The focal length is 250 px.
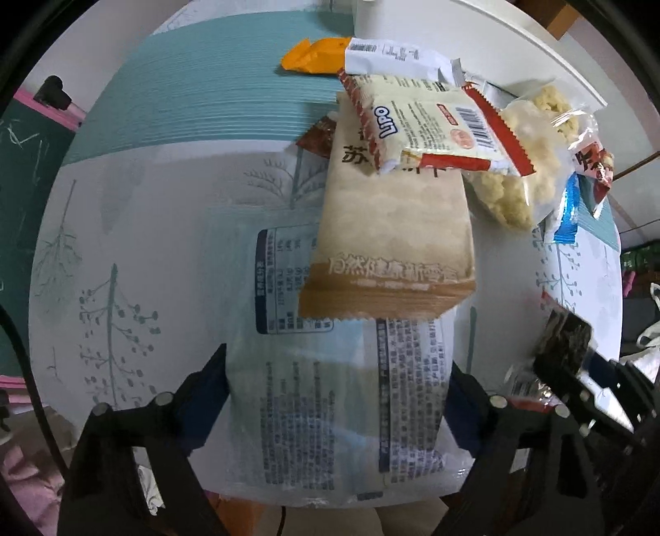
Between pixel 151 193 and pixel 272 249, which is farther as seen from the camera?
pixel 151 193

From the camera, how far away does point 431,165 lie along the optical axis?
0.269ft

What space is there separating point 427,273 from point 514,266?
0.332 ft

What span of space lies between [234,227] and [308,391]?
85 millimetres

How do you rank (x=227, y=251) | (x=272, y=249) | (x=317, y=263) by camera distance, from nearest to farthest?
1. (x=317, y=263)
2. (x=272, y=249)
3. (x=227, y=251)

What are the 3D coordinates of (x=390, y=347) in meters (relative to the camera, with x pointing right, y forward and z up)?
(0.023, 0.088, -0.025)

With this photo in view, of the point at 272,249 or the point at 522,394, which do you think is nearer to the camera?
the point at 272,249

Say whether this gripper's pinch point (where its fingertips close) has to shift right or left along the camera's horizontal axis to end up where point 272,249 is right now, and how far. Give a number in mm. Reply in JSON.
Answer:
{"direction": "left", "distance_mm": 21}

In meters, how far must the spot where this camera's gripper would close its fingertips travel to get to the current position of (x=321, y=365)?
0.043

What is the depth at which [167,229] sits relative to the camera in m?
0.118

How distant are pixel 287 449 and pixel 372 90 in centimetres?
14.9

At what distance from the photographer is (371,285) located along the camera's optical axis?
7.6 cm

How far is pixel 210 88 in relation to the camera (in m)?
0.132

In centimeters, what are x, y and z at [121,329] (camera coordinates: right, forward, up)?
(-11.9, 10.9, -2.9)

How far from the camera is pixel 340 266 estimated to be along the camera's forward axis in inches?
3.01

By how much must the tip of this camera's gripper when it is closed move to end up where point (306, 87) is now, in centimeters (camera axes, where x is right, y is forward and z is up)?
(-1.4, 0.4, 16.4)

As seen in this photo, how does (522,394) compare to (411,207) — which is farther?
(522,394)

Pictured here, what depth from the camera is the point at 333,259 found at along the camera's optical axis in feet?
0.253

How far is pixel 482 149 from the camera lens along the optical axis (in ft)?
0.262

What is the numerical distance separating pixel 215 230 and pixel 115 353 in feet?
0.321

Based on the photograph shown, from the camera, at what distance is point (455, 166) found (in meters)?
0.082

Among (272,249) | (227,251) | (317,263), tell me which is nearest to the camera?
(317,263)

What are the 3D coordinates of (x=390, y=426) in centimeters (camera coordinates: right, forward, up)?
(2.3, 8.1, -5.5)

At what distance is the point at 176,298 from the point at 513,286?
0.194 m

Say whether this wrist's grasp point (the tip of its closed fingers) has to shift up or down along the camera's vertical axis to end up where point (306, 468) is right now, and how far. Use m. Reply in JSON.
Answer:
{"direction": "down", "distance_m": 0.038}

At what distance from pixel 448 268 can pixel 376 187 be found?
1.46 inches

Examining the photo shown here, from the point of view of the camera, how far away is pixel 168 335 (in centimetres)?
11.1
